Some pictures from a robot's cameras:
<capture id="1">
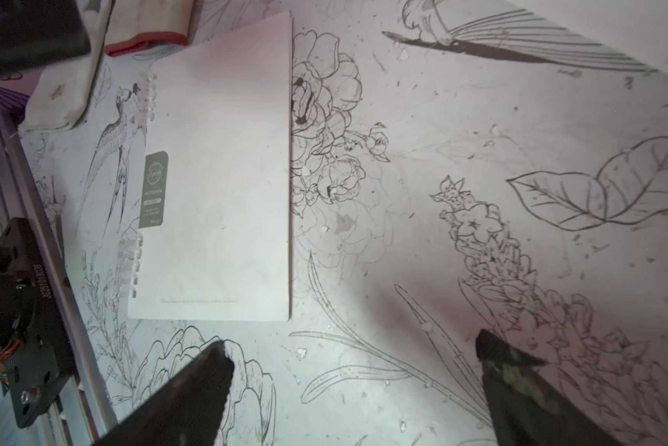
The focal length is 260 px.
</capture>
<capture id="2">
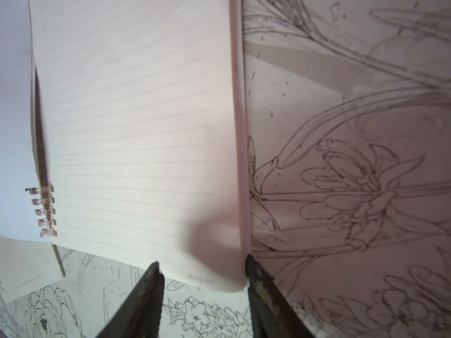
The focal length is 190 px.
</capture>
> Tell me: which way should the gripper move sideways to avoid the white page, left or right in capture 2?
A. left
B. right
B
